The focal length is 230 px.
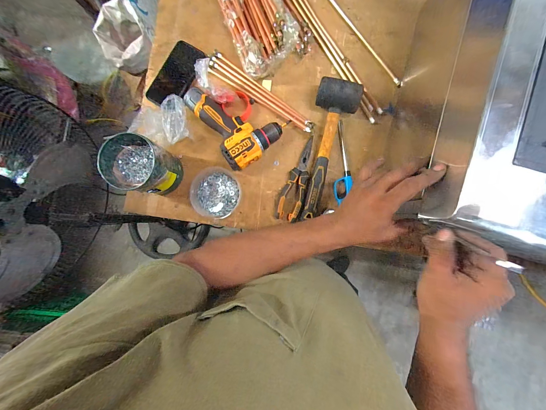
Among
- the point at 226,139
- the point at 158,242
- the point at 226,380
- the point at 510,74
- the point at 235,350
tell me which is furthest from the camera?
the point at 158,242

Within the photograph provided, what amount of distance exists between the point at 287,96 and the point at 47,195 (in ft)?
2.106

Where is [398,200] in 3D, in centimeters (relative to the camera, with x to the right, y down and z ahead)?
(15.8, -0.5, 29.2)

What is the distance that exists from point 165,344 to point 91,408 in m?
0.050

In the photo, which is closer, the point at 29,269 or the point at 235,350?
the point at 235,350

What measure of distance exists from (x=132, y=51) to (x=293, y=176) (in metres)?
1.209

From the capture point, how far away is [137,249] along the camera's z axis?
4.569 ft

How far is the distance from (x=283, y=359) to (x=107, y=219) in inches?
37.95

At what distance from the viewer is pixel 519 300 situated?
3.970ft

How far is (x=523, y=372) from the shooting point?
1.261 metres

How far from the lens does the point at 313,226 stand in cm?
34.2

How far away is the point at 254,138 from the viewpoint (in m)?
0.505

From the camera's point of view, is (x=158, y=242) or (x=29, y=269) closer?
(x=29, y=269)

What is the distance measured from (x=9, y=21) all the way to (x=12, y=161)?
85.0 cm

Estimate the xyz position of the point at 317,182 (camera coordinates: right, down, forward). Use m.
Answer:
(0.099, -0.050, 0.516)

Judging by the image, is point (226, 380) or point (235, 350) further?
point (235, 350)

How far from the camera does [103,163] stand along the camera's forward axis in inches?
17.47

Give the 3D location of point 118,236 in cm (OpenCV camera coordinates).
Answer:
(-91.4, 18.8, 136.7)

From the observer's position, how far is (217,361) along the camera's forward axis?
16.6 cm

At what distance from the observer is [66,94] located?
1.072 m

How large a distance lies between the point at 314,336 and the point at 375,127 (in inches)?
18.70

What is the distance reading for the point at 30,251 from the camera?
1.756ft

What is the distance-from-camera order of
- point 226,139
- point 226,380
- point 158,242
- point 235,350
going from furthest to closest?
point 158,242, point 226,139, point 235,350, point 226,380
